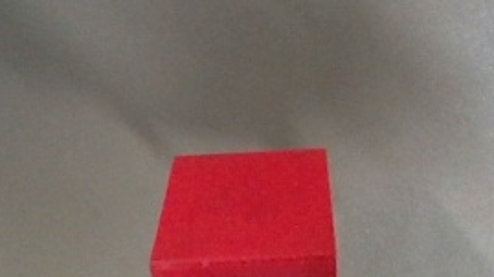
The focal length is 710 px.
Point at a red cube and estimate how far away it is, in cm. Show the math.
Position in the image: (243, 259)
Edge pixels: (153, 273), (334, 264)
Size in pixels = sqrt((334 - 153)**2 + (273 - 264)**2) = 181 px
Physical size ~ 3.3 cm
Depth = focal length * physical size / size in pixels = 710 * 3.3 / 181 = 12.9 cm
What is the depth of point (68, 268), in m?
0.251
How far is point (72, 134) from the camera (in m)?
0.238
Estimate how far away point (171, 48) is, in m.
0.223
